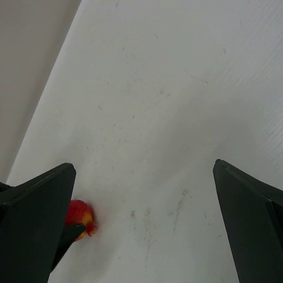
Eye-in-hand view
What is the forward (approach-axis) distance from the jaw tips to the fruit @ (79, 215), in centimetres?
6.4 centimetres
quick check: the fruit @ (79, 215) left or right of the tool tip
left
